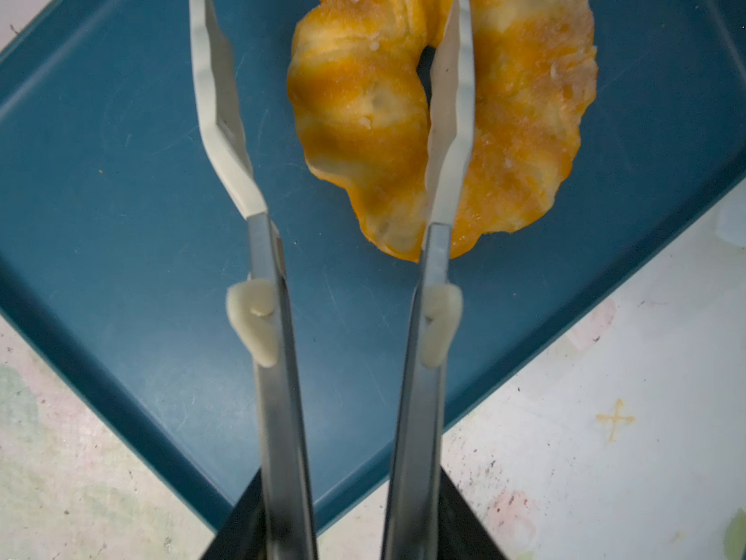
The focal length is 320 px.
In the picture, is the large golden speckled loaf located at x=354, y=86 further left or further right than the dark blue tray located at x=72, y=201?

right

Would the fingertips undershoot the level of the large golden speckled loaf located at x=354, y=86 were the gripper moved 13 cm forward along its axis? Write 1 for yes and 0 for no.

0

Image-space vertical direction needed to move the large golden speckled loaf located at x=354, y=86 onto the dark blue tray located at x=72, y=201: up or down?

down

